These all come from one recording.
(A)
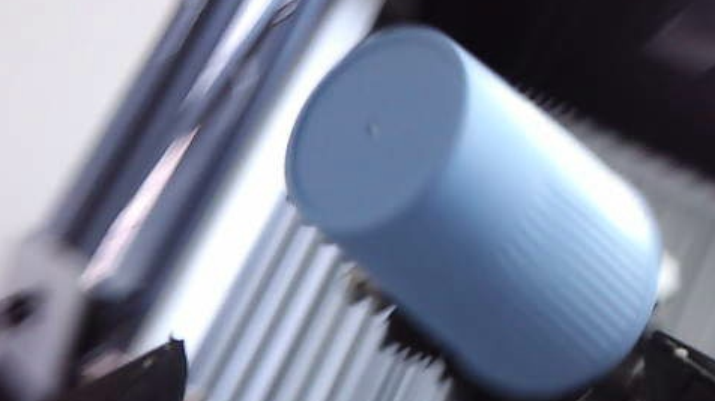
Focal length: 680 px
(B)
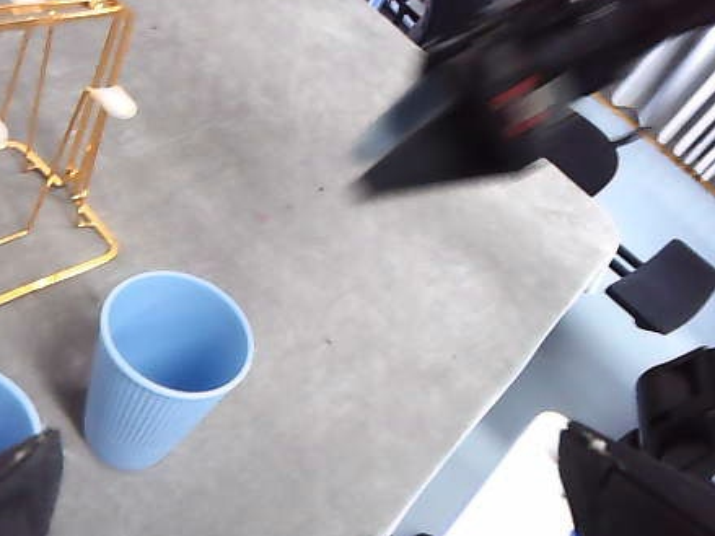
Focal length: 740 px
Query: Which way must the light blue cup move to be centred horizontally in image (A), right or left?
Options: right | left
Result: left
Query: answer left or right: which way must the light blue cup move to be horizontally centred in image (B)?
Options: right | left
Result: right
